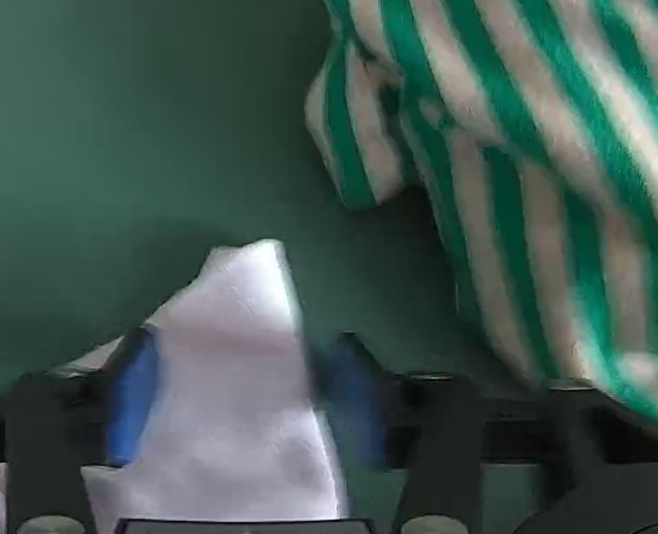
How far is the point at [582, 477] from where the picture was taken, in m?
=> 0.069
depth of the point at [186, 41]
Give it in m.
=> 0.244
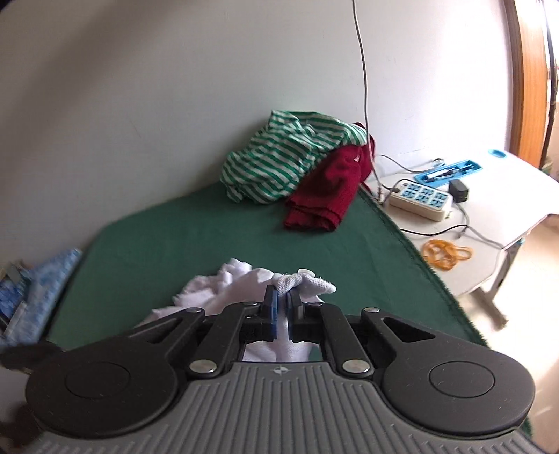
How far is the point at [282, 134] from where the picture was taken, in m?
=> 0.564
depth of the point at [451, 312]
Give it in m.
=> 0.262
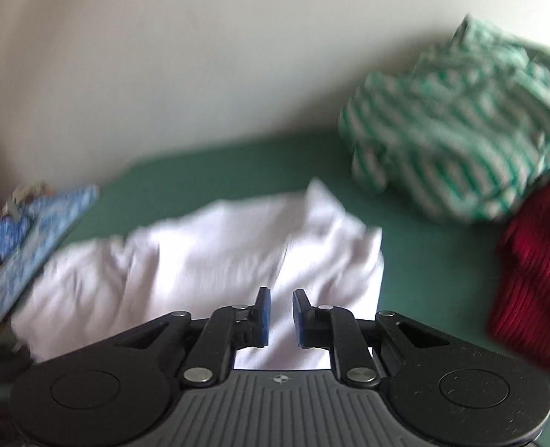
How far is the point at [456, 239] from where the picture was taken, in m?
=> 0.193
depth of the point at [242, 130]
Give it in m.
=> 0.456
